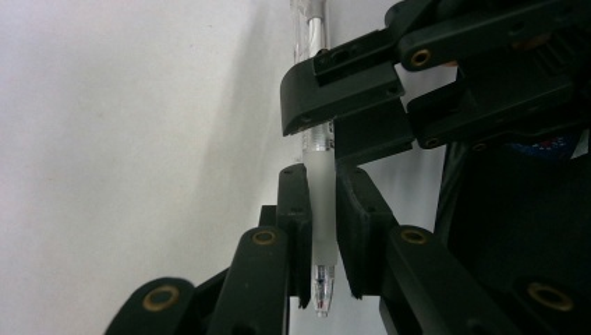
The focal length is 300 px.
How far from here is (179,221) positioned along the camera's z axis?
0.151 meters

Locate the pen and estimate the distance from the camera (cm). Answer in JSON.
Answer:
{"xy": [321, 203], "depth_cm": 8.7}

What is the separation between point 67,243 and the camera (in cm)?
14.4

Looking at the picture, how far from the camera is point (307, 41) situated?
0.101 metres

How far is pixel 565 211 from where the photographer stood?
199 mm

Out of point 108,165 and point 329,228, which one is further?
point 108,165

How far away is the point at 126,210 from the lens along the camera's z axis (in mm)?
149

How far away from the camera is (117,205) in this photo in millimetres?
149

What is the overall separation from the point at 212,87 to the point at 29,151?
9.4 centimetres

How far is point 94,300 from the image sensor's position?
141 millimetres

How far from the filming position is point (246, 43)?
0.169 meters

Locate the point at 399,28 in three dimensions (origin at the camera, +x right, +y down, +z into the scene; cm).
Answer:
(3.0, -4.0, 8.6)

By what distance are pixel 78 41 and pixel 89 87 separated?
0.027 meters

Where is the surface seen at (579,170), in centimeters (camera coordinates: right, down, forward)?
(19.4, 0.2, 20.5)

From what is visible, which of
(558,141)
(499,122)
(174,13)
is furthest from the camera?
(558,141)

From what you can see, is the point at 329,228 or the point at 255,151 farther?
the point at 255,151

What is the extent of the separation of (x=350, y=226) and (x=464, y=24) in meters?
0.060
